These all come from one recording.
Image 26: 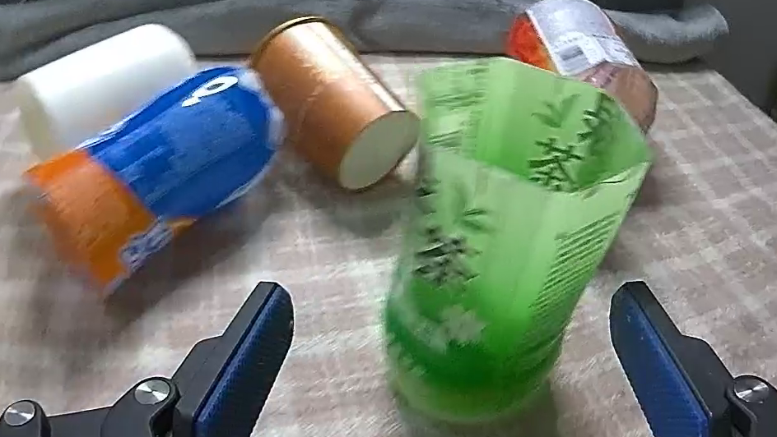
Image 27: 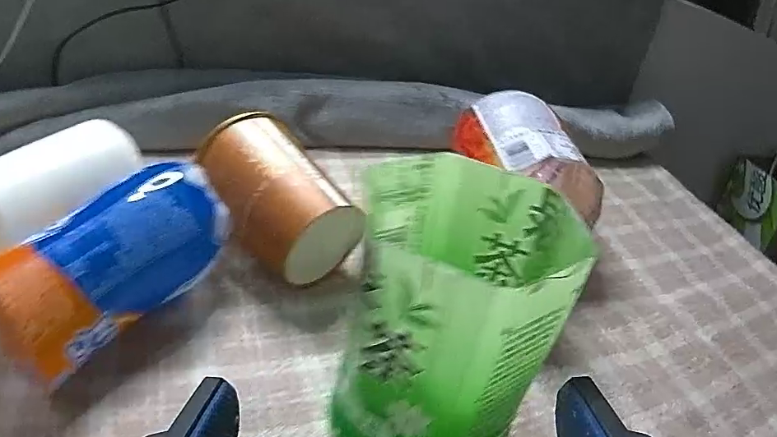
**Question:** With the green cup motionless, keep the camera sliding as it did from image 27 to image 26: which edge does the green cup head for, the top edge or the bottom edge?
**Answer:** the top edge

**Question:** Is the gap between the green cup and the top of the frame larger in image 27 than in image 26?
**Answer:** yes

